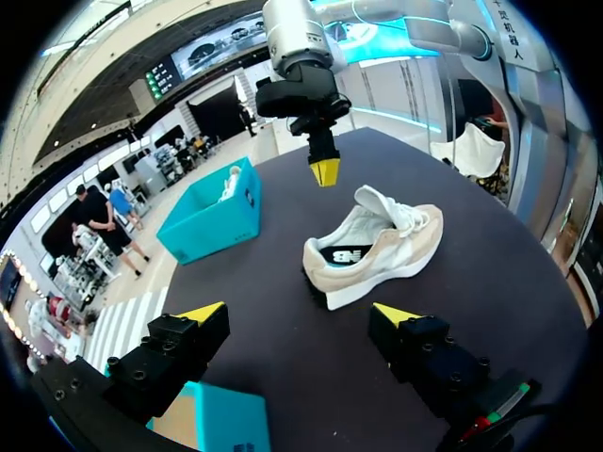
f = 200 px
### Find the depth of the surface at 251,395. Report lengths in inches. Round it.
around 8 in

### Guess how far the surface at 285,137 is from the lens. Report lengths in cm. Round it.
around 461 cm

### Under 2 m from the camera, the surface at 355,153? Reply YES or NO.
YES

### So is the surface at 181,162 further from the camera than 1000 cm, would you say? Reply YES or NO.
NO

